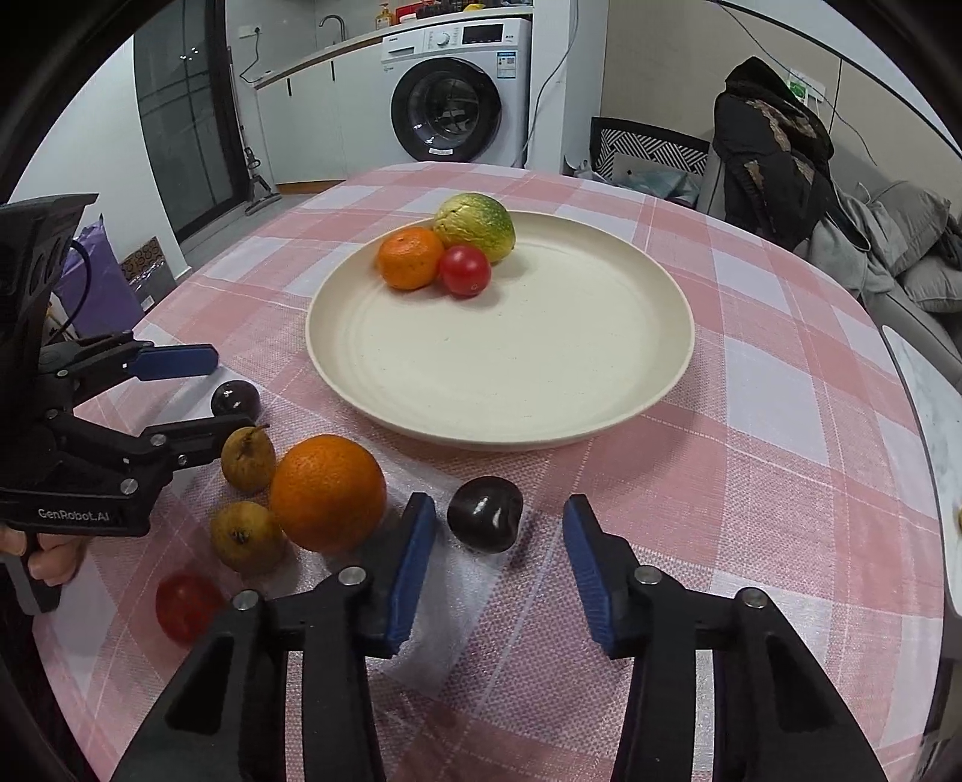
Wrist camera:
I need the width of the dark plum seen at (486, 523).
2.4 centimetres

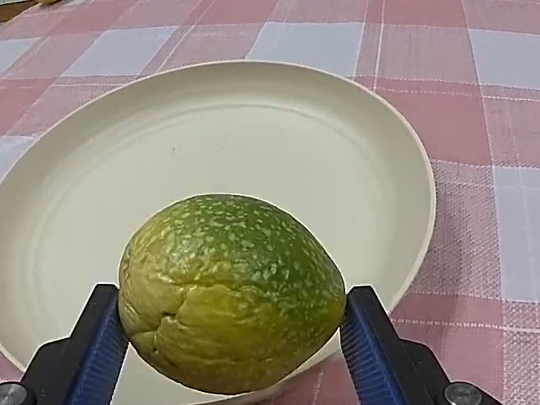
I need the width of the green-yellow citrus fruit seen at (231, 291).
5.1 centimetres

